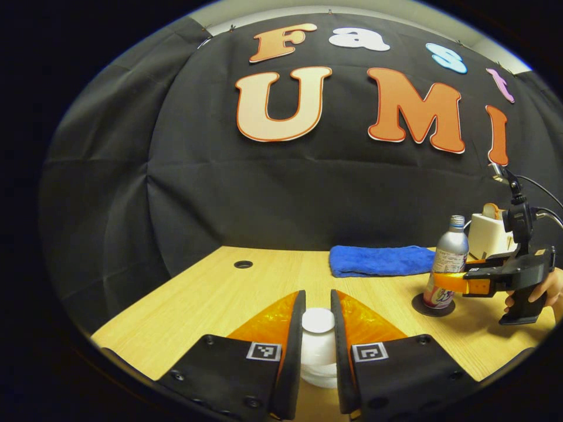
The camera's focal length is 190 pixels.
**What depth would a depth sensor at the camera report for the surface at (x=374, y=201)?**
Roughly 509mm from the viewpoint.

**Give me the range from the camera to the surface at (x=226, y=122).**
544mm from the camera.

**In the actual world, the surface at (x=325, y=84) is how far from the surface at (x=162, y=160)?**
609mm

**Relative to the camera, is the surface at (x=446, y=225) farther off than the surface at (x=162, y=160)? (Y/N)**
N

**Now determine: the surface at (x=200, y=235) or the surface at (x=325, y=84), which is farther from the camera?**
That would be the surface at (x=200, y=235).

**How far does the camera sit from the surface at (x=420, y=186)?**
The surface at (x=420, y=186) sits about 451mm away.

